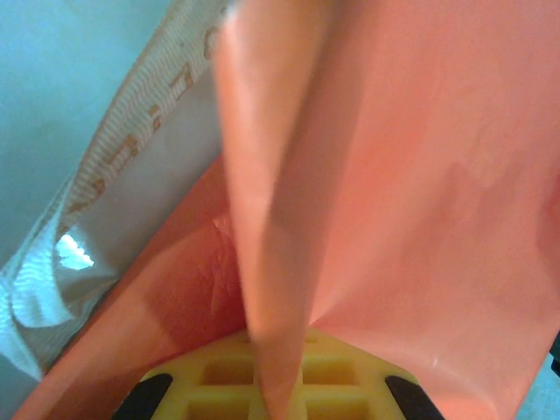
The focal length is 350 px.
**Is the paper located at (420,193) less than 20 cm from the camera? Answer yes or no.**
yes

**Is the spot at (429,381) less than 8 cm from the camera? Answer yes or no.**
no

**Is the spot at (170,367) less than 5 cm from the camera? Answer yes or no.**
no

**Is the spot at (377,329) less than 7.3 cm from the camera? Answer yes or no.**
no

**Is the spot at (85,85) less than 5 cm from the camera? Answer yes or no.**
no

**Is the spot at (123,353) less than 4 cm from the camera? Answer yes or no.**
no

